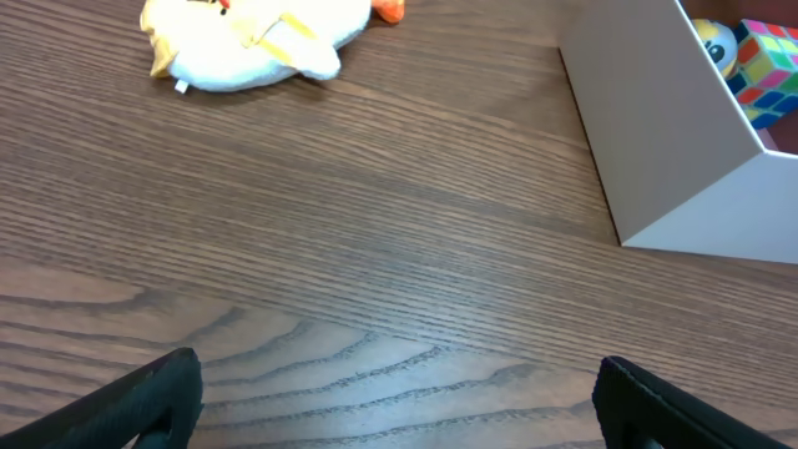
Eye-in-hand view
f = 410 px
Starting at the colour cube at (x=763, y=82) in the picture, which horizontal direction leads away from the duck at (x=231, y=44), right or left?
Right
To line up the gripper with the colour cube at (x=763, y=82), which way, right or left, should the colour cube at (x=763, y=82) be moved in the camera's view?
Left
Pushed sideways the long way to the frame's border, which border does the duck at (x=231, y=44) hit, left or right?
Right
